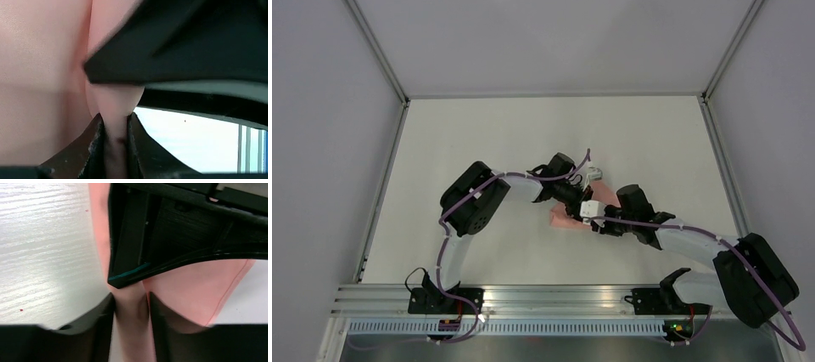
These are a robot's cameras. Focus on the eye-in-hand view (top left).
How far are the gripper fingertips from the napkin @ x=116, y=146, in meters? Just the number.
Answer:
0.021
